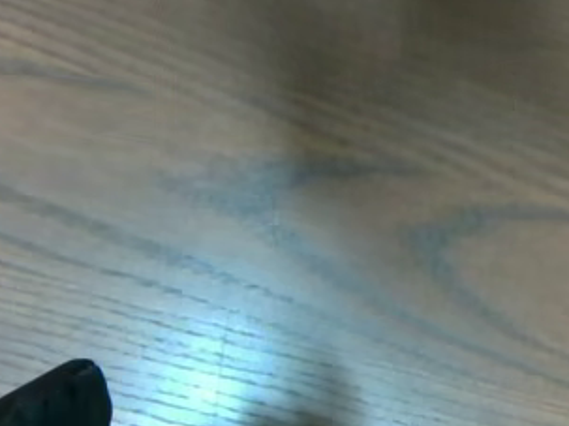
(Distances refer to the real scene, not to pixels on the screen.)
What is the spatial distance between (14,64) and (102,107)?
4.5 centimetres

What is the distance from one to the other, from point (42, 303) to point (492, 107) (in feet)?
0.770

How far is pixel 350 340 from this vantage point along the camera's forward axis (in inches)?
11.86

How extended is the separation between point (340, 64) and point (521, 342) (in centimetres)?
16.7

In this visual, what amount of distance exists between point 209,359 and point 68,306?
6.9 centimetres

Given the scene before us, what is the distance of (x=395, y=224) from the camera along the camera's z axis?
29.9 centimetres

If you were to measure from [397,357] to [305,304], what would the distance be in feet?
0.171

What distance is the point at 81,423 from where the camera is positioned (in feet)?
0.316

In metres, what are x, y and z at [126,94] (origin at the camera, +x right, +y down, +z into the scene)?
(-0.073, -0.057, 0.305)

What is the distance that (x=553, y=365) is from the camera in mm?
296

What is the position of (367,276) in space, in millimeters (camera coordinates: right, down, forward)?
(41, 31, 300)

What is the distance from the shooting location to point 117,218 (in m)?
0.306

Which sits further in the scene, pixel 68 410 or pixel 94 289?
pixel 94 289

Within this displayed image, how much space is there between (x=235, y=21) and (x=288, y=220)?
0.330 feet

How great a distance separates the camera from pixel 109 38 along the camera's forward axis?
30.5cm

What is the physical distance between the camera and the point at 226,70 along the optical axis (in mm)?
302

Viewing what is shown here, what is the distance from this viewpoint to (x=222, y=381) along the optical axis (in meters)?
0.305

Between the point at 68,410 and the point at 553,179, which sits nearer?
the point at 68,410

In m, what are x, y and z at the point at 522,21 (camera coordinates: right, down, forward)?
(0.122, -0.099, 0.294)

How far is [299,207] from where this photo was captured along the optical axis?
0.301m

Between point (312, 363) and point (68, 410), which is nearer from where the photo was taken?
point (68, 410)
